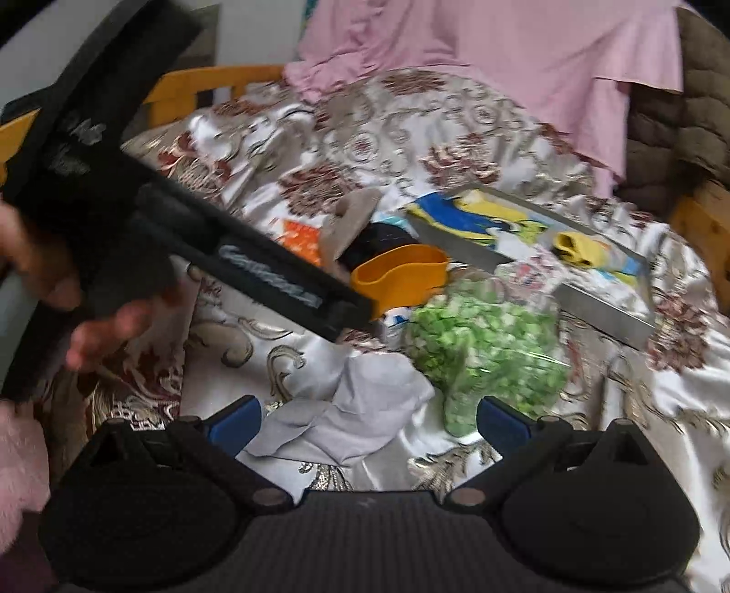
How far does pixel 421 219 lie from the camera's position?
41.5 centimetres

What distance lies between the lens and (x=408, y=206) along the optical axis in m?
0.430

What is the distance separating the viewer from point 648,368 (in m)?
0.268

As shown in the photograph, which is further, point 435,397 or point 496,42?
point 496,42

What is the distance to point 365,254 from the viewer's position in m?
0.300

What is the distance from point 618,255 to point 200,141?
61.8 cm

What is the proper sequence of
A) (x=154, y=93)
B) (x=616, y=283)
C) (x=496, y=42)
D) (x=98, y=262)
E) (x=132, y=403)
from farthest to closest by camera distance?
(x=496, y=42) → (x=154, y=93) → (x=616, y=283) → (x=132, y=403) → (x=98, y=262)

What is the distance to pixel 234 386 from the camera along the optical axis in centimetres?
21.1

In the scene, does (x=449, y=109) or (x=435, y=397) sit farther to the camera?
(x=449, y=109)

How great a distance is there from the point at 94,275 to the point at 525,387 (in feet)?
0.862

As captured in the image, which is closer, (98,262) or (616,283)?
(98,262)

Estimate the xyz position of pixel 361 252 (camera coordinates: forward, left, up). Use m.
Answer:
(0.302, 0.007, 0.058)

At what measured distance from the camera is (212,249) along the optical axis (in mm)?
92

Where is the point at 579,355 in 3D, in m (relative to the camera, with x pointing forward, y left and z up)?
(0.286, -0.207, -0.037)

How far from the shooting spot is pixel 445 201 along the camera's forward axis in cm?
50.0

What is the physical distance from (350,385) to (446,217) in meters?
0.353

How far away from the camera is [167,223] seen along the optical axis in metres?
0.082

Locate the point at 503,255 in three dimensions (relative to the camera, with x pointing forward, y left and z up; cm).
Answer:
(35.7, -15.1, 7.0)

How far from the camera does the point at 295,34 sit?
3.188ft

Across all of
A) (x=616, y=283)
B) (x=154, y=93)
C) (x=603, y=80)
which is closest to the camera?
(x=616, y=283)

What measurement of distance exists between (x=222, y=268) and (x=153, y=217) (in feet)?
0.088

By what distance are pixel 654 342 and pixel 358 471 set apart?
0.356 m

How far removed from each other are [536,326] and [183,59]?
1.920 meters
